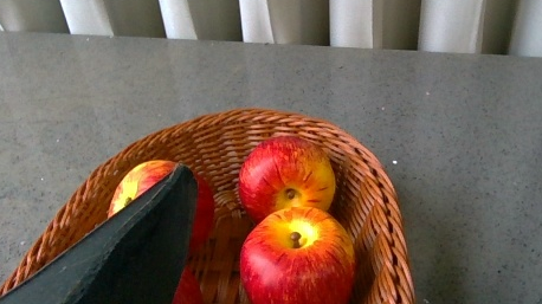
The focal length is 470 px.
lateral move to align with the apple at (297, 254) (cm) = 3.3 left
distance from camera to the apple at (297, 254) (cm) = 27.2
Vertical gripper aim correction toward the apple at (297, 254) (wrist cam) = down
